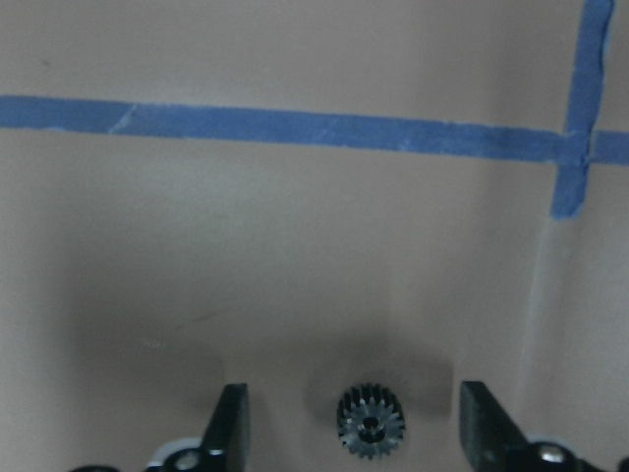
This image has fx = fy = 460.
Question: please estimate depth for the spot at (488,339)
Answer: about 6.0 in

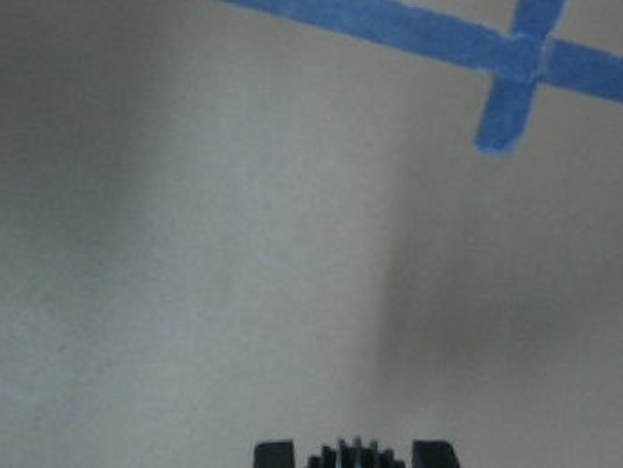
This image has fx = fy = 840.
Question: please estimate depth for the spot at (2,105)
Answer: about 7.6 in

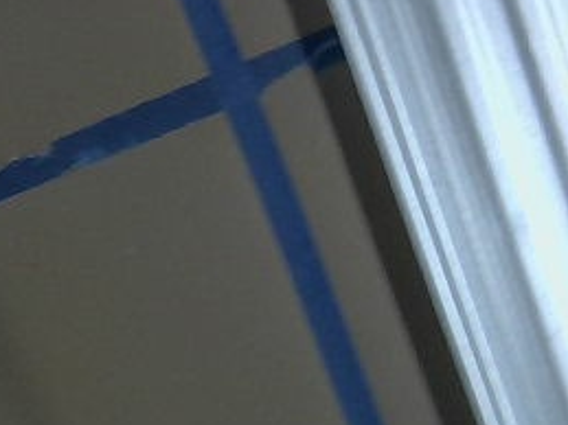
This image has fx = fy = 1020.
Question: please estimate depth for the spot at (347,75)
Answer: about 10.9 in

